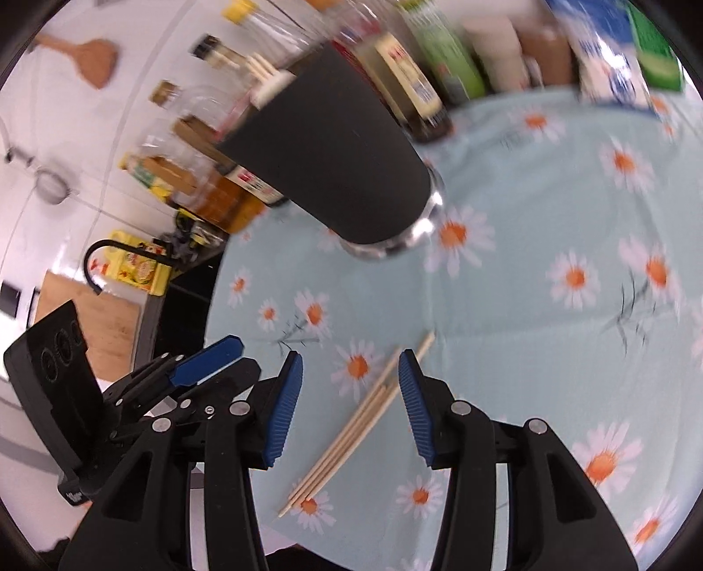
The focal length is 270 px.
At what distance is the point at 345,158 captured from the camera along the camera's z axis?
152 mm

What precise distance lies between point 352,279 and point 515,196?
0.535 feet

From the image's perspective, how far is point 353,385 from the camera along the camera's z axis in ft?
0.701

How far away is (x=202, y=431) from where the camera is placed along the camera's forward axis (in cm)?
6.8

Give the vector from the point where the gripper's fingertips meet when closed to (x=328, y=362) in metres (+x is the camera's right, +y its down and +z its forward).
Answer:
(-0.019, 0.027, 0.108)

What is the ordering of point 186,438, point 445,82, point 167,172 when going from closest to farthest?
1. point 186,438
2. point 445,82
3. point 167,172

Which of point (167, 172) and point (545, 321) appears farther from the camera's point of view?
point (167, 172)

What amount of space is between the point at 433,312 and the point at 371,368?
2.59 inches

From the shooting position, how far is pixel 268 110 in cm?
11.3

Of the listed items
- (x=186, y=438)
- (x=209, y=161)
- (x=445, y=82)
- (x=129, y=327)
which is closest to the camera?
(x=186, y=438)

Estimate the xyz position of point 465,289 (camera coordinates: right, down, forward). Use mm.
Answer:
(86, -2, 184)

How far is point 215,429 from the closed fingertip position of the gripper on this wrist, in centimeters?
7.7

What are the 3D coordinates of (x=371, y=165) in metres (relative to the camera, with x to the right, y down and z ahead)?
(0.015, -0.082, 0.163)

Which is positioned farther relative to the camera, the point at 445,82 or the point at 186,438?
the point at 445,82

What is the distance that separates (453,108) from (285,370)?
31.1 centimetres

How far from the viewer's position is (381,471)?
172 mm

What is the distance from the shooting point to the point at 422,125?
0.736 feet

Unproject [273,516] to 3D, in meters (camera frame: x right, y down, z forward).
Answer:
(-0.083, 0.247, 0.211)

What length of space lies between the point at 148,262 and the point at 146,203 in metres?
0.185

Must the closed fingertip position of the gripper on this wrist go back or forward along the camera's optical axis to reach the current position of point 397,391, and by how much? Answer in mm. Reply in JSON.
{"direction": "forward", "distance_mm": 60}

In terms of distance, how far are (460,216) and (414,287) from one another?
7.1 cm

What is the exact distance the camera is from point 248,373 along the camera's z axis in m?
0.145

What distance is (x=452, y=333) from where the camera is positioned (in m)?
0.180

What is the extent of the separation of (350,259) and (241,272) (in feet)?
0.679

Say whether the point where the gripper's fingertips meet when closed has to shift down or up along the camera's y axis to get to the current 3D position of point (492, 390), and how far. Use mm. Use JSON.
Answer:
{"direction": "down", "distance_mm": 28}

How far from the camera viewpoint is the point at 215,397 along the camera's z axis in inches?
5.06

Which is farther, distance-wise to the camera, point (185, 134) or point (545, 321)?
point (185, 134)
